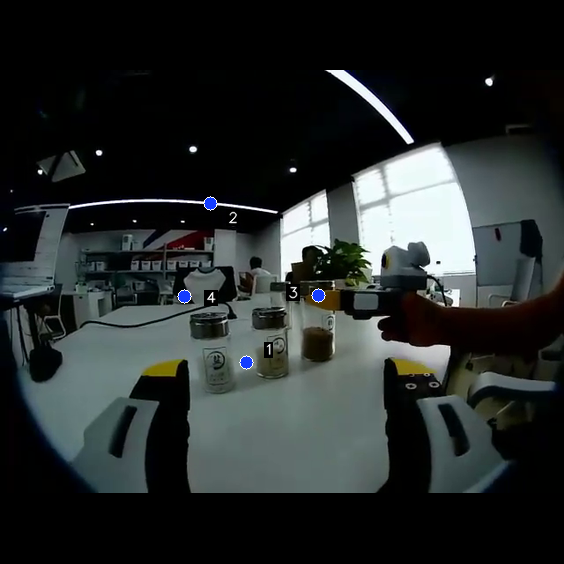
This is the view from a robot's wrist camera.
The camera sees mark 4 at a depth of 112.6 cm.
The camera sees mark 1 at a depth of 26.1 cm.
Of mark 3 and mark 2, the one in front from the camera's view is mark 3.
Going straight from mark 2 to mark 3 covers 386.2 cm.
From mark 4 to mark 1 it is 107.9 cm.
